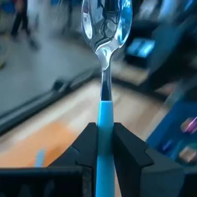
(1) I want to know how far pixel (168, 139) is from the teal-handled spoon @ (104, 32). Measure in mm. Answer in JSON.
Solution: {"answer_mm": 410}
(2) I want to know how far pixel (113, 168) is from pixel (190, 133). Measure in mm. Answer in JSON.
Solution: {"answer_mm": 459}
(3) I want to know how far pixel (69, 41) is from pixel (57, 114). Measure in mm. Answer in JSON.
Solution: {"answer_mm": 3489}
(4) I want to know how far pixel (122, 89) is from pixel (60, 136). Measure in mm. Answer in JSON.
Solution: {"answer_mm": 311}
(5) how far behind the teal-handled spoon @ (104, 32), depth-wise, is pixel (190, 133)? Measure in mm. Answer in JSON.
Solution: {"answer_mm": 363}
